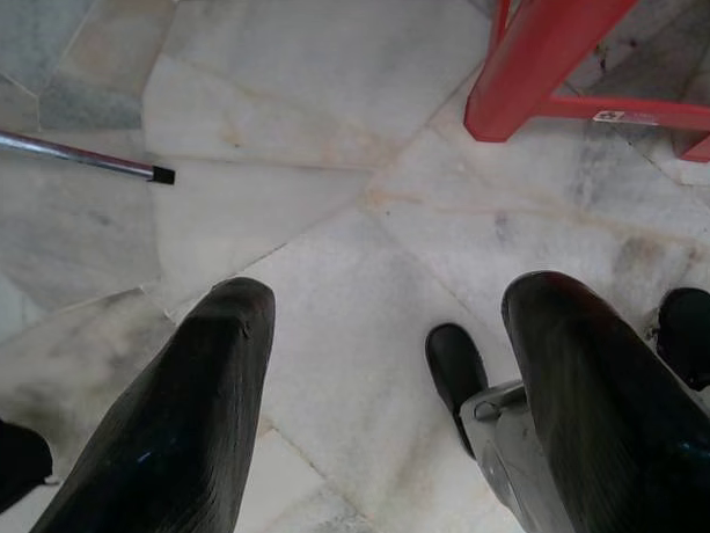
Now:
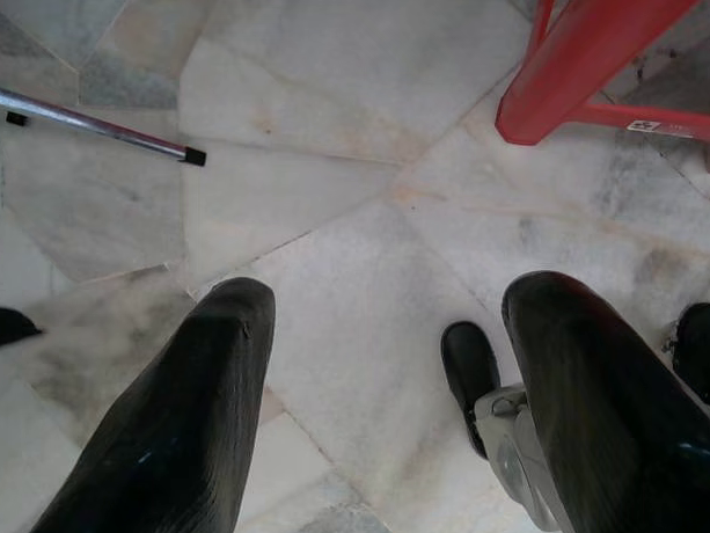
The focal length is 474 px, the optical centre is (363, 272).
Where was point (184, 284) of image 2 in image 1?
[162, 306]
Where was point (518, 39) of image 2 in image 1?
[480, 38]
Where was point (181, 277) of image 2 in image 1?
[158, 299]
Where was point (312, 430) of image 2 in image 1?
[301, 445]
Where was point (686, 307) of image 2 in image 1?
[666, 294]
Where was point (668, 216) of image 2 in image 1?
[642, 203]
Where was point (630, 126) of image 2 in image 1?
[596, 117]
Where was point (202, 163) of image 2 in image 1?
[171, 182]
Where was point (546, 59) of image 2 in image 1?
[507, 56]
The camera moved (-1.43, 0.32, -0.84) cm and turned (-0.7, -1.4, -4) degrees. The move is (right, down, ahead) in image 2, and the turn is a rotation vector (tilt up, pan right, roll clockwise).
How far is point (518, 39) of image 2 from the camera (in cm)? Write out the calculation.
Same point in image 1: (480, 38)
Lens distortion: small
Corrected for the turn = (480, 38) rotated by (0.7, 1.4, 4) degrees = (510, 38)
Disparity in x = 510 - 518 = -8 px, too small to triangulate
Depth ≈ 65.7 cm
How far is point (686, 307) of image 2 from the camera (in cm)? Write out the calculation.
Same point in image 1: (666, 294)
Lens distortion: small
Corrected for the turn = (666, 294) rotated by (0.7, 1.4, 4) degrees = (680, 310)
Disparity in x = 680 - 686 = -6 px, too small to triangulate
Depth ≈ 64.5 cm
